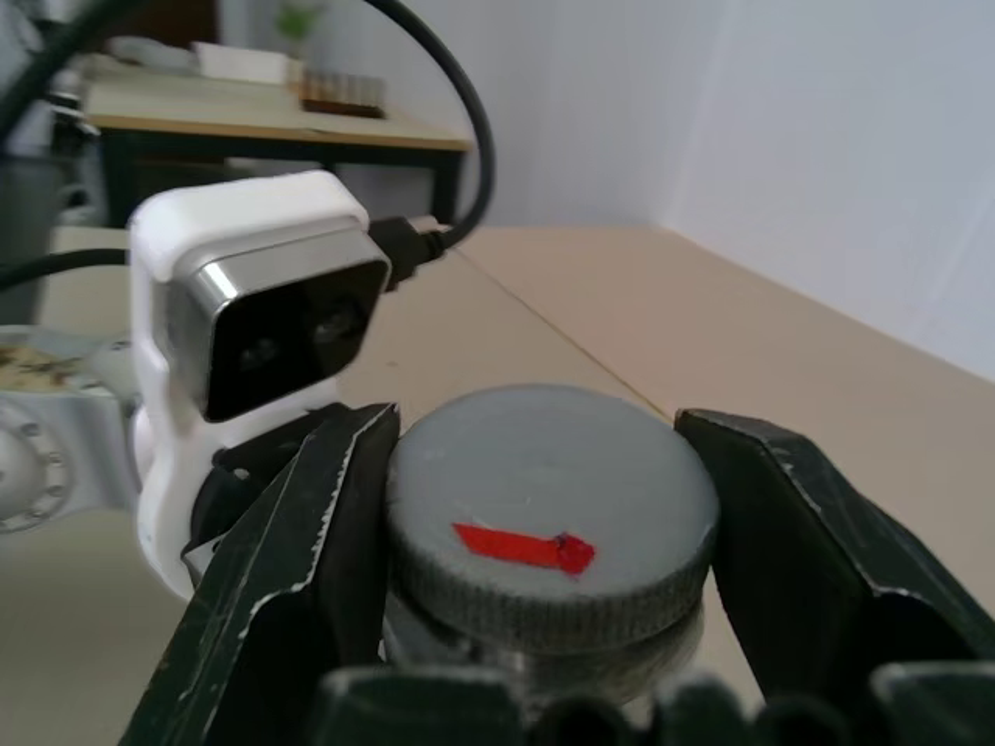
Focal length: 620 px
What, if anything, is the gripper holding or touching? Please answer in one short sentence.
The gripper is in contact with a round container that has a grey, ridged lid marked with a red strip.
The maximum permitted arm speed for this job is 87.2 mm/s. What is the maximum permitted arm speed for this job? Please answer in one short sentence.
The maximum permitted arm speed is 87.2 mm/s.
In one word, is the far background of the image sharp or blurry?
Blurry
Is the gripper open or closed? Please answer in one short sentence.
The gripper is partly open, with its two fingers apart.
how wide would u say the lid near x=552, y=521 is
(Unit: cm)
4.2 centimetres
